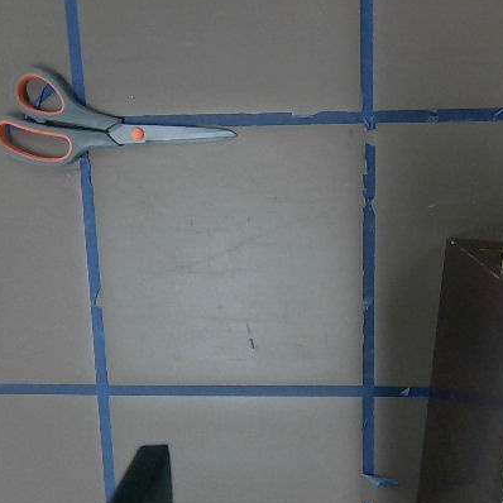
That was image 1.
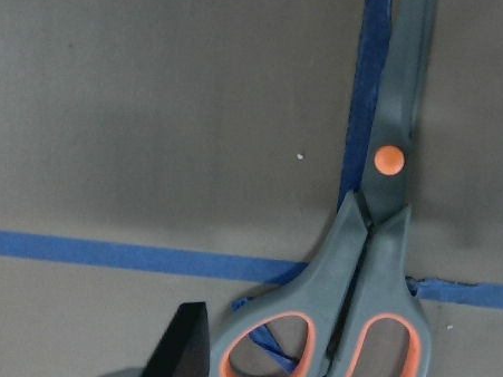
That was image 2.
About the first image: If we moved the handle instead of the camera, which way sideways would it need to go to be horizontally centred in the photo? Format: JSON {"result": "right"}
